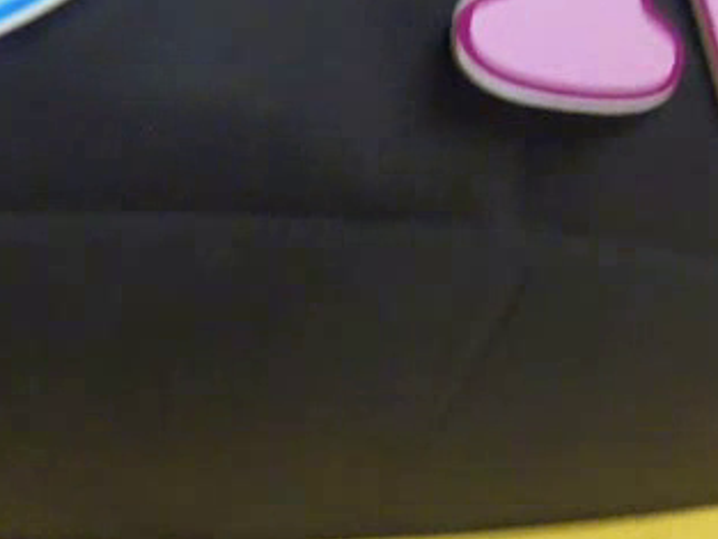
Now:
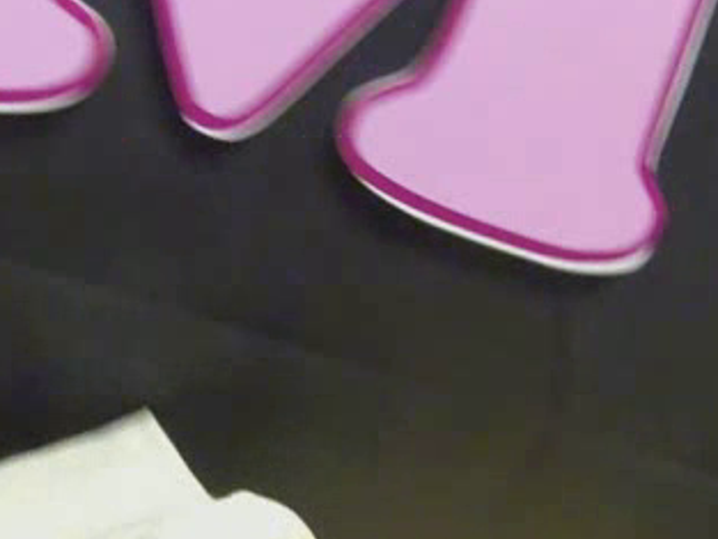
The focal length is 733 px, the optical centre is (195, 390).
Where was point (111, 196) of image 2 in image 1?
[684, 173]
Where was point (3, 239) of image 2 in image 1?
[608, 223]
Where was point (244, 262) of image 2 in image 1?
out of view
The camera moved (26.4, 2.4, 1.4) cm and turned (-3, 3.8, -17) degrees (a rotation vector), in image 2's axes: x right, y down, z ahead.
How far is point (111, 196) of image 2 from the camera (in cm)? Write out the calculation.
Same point in image 1: (684, 173)
Lens distortion: too large to triangulate
Depth by eye ≈ 26.6 cm
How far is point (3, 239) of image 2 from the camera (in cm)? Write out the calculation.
Same point in image 1: (608, 223)
Lens distortion: too large to triangulate
Depth by eye ≈ 28.2 cm
